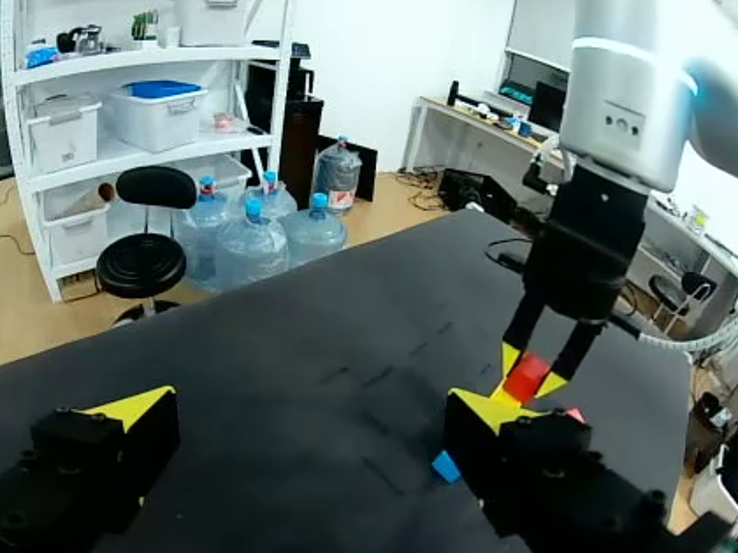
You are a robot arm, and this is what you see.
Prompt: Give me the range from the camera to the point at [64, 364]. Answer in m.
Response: 0.303 metres

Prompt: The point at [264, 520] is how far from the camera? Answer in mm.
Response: 259 millimetres

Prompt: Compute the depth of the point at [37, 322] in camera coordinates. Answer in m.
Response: 1.062 metres

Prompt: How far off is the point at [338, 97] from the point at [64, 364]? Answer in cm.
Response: 222.4 centimetres

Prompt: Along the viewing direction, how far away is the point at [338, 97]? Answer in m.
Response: 2.143 metres

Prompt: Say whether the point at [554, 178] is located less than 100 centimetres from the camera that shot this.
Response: no

